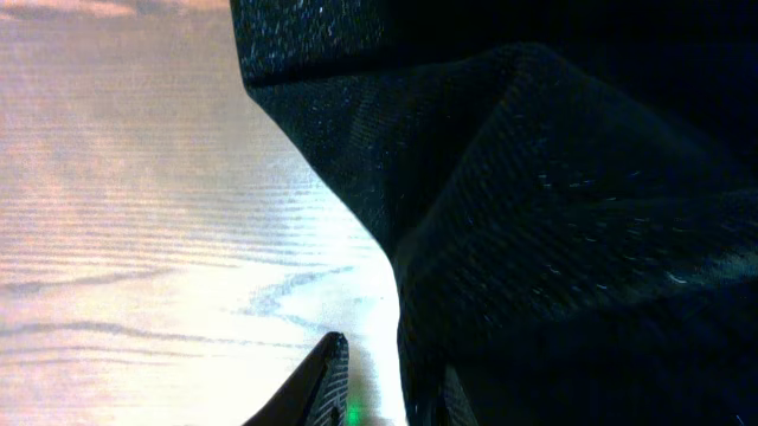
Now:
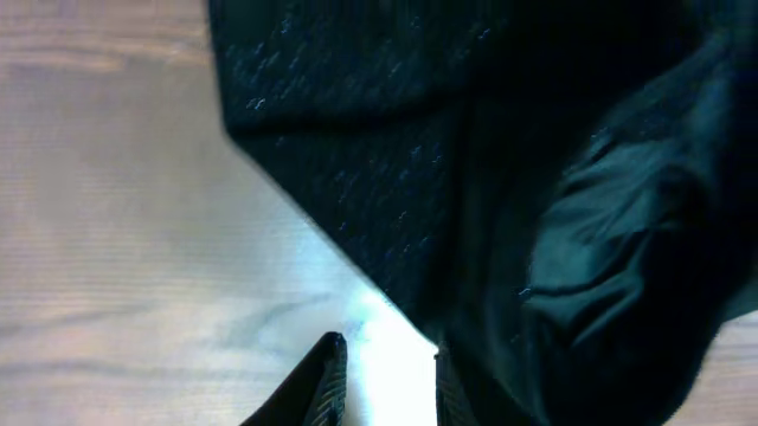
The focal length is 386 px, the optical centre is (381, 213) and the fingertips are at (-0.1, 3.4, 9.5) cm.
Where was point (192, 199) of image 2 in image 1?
[209, 160]
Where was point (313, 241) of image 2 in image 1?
[336, 212]
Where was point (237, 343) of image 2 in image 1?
[257, 314]
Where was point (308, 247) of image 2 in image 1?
[331, 218]
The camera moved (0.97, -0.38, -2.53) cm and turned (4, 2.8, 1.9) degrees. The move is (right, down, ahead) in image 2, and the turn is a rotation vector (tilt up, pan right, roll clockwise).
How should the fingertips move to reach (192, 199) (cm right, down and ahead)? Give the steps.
In image 1: (209, 160)
Lens distortion: small
Without the rotation = (209, 160) rotated by (-4, -2.8, -1.9) degrees = (186, 192)
Disparity in y = 192 - 199 = -7 px, too small to triangulate
Estimated depth: about 28.5 cm
Right of the camera = (x - centre x) * depth / focal length = (192 - 381) * 28.5 / 386 = -14.0 cm
Down from the camera = (y - centre y) * depth / focal length = (199 - 213) * 28.5 / 386 = -1.0 cm
Offset = (right, down, depth) - fingertips = (-14.0, -1.0, 28.5) - (-0.1, 3.4, 9.5) = (-13.9, -4.4, 19.0) cm
Between the fingers? no
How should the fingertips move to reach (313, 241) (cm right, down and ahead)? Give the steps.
In image 1: (336, 212)
Lens distortion: small
Without the rotation = (336, 212) rotated by (-4, -2.8, -1.9) degrees = (317, 241)
Disparity in x = 317 - 313 = 4 px, too small to triangulate
Estimated depth: about 29.7 cm
Right of the camera = (x - centre x) * depth / focal length = (313 - 381) * 29.7 / 386 = -5.2 cm
Down from the camera = (y - centre y) * depth / focal length = (241 - 213) * 29.7 / 386 = 2.2 cm
Offset = (right, down, depth) - fingertips = (-5.2, 2.2, 29.7) - (-0.1, 3.4, 9.5) = (-5.1, -1.2, 20.2) cm
Between the fingers? no
